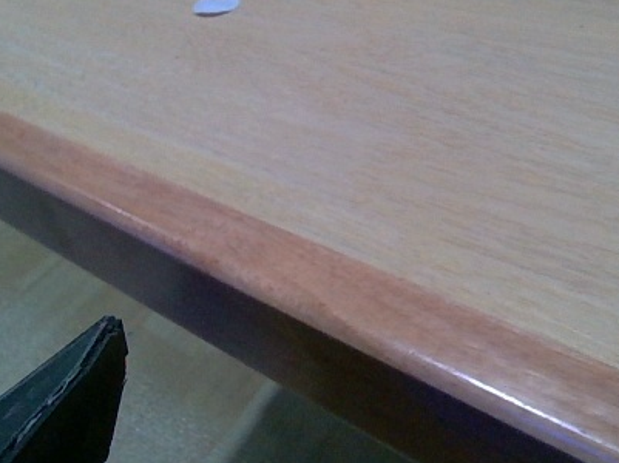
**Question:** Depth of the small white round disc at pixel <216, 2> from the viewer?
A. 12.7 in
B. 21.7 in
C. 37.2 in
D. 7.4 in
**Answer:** A.

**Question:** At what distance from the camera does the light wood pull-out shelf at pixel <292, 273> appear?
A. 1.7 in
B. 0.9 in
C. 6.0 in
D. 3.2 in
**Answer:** C.

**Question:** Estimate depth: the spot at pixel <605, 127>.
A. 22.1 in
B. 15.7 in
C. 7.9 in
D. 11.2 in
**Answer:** C.

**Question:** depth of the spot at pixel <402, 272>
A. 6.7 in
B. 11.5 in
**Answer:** A.

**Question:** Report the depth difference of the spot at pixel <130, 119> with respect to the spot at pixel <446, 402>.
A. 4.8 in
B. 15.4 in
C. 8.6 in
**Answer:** A.

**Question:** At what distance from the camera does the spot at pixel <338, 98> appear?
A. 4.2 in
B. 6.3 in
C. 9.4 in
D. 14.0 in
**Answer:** C.

